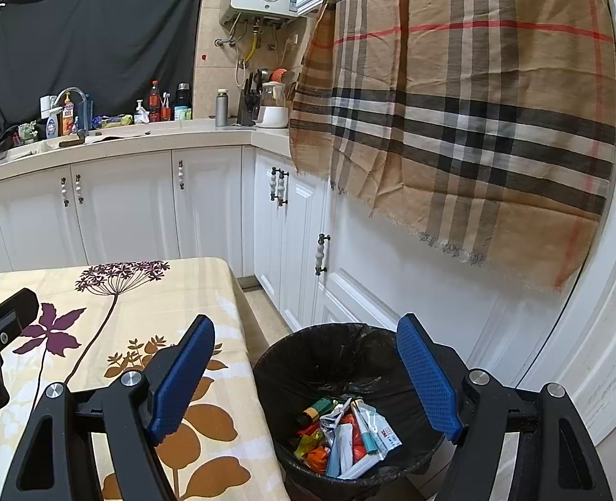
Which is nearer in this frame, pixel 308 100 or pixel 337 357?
pixel 337 357

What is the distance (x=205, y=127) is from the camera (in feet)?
4.785

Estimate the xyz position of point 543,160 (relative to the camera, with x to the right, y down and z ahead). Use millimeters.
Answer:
(259, -96, 231)

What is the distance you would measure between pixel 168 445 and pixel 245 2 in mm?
1613

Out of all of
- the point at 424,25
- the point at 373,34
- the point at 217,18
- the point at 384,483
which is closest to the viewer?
the point at 384,483

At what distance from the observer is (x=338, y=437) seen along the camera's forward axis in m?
0.346

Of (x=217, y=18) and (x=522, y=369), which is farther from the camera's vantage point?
(x=217, y=18)

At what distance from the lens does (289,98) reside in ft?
4.344

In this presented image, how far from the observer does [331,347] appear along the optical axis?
462 millimetres

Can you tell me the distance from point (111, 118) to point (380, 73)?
4.970ft

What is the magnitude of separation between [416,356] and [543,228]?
0.282m

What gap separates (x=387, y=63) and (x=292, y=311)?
2.828ft

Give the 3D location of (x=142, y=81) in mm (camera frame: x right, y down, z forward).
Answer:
(-932, -943, 1247)

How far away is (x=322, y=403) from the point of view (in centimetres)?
41.4

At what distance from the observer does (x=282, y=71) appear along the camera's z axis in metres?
1.367

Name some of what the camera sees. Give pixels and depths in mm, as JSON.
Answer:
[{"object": "black-lined trash bin", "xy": [320, 355], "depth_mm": 460}, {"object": "plaid cloth", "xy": [471, 104], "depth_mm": 283}]

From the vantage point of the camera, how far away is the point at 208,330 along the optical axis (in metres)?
0.102

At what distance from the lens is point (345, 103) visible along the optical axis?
1.662ft
